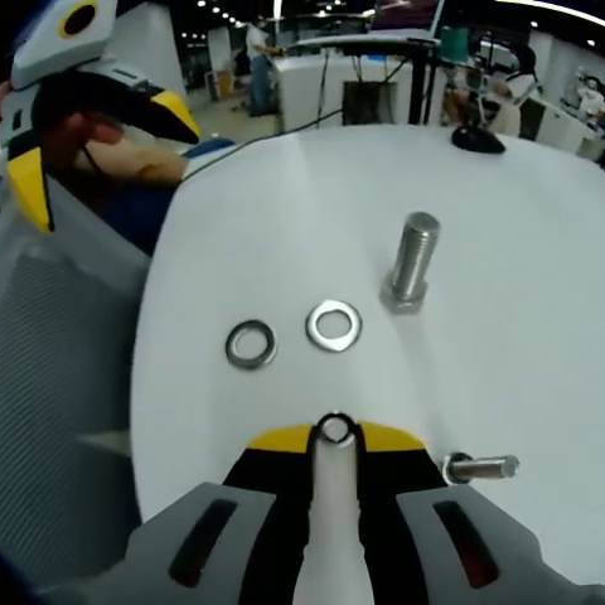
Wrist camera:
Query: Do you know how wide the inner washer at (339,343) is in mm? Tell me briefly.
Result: Roughly 35 millimeters.
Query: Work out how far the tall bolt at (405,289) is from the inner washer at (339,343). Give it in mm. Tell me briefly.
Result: Roughly 53 millimeters.
